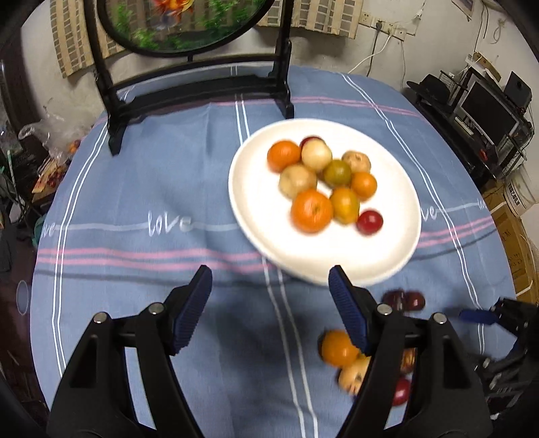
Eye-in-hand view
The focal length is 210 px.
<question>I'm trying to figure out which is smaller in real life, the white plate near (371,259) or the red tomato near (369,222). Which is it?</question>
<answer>red tomato</answer>
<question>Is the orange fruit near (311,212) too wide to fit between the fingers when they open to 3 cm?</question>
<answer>Yep</answer>
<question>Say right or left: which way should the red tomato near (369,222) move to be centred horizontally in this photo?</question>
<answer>left</answer>
